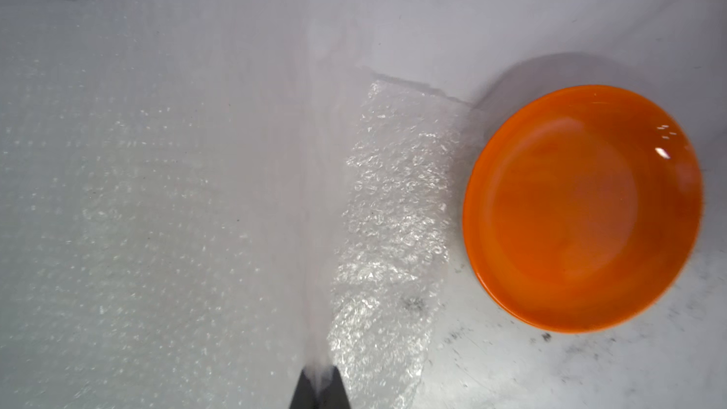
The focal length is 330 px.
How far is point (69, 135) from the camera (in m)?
0.25
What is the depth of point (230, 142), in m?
0.24
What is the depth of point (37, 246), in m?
0.26
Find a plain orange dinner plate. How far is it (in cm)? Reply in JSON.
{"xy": [583, 209], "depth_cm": 22.6}
